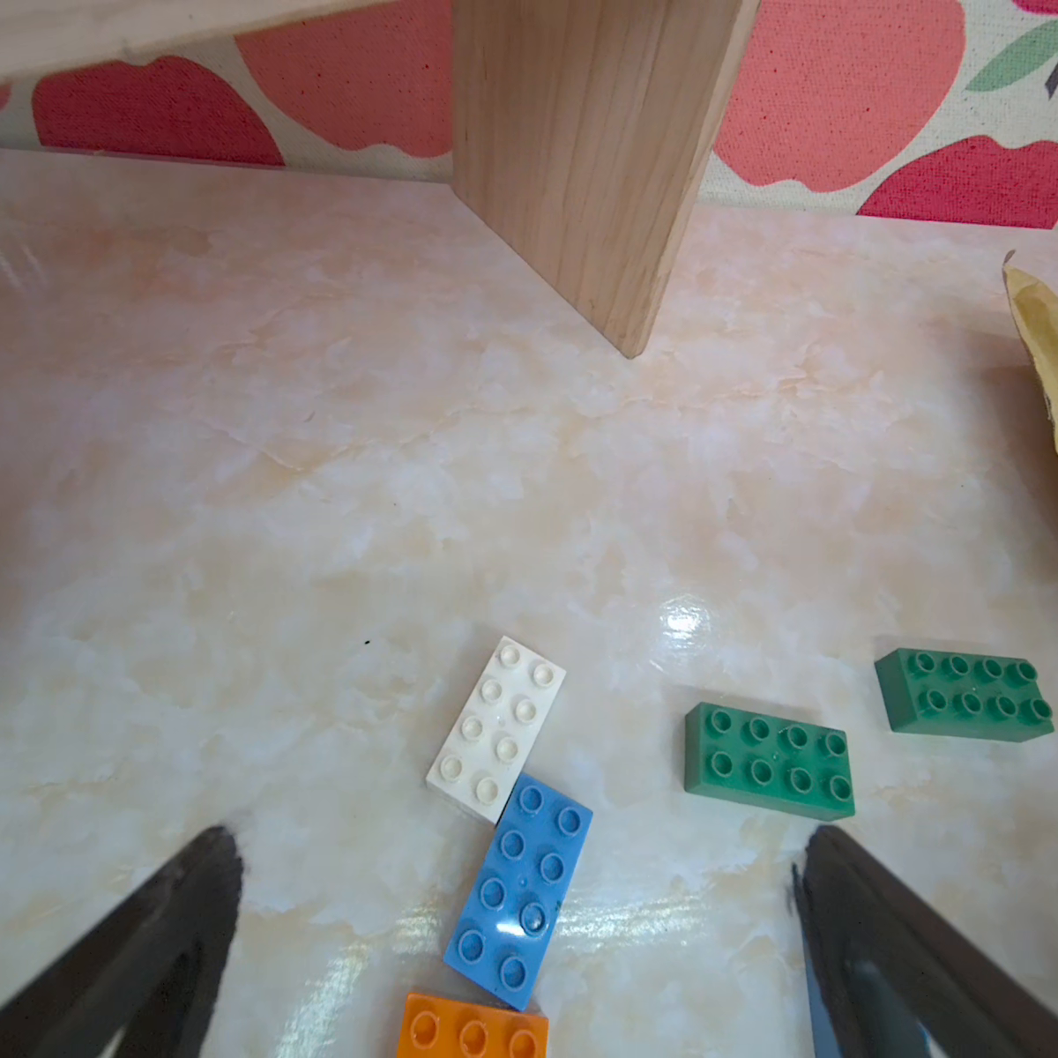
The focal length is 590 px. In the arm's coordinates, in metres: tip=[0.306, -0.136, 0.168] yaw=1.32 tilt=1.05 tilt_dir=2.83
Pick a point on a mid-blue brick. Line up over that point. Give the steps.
Mid-blue brick: pixel (510, 916)
Spot straight below the gripper: (487, 894)
Error right in the picture ~ 0.008 m
Error up in the picture ~ -0.006 m
Picture right, in the arm's axes = (cos(yaw), sin(yaw)) = (cos(1.32), sin(1.32)) = (0.248, 0.969)
Picture up, in the arm's axes = (-sin(yaw), cos(yaw)) = (-0.969, 0.248)
Move = error right * picture right + error up * picture up = 0.008 * (0.248, 0.969) + (-0.006) * (-0.969, 0.248) = (0.008, 0.006) m
Target = tip + move = (0.306, -0.136) + (0.008, 0.006) = (0.314, -0.130) m
Distance to move = sqrt(0.008**2 + 0.006**2) = 0.010 m
Lined up before the move (within 0.02 m)? 0.010 < 0.02, so yes
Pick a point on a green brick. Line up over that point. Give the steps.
Green brick: pixel (756, 758)
Spot straight below the gripper: (487, 894)
Error right in the picture ~ 0.109 m
Error up in the picture ~ 0.046 m
Picture right, in the arm's axes = (cos(yaw), sin(yaw)) = (cos(1.32), sin(1.32)) = (0.248, 0.969)
Picture up, in the arm's axes = (-sin(yaw), cos(yaw)) = (-0.969, 0.248)
Move = error right * picture right + error up * picture up = 0.109 * (0.248, 0.969) + 0.046 * (-0.969, 0.248) = (-0.018, 0.117) m
Target = tip + move = (0.306, -0.136) + (-0.018, 0.117) = (0.288, -0.019) m
Distance to move = sqrt((-0.018)**2 + 0.117**2) = 0.118 m
Lined up before the move (within 0.02 m)? 0.118 >= 0.02, so no
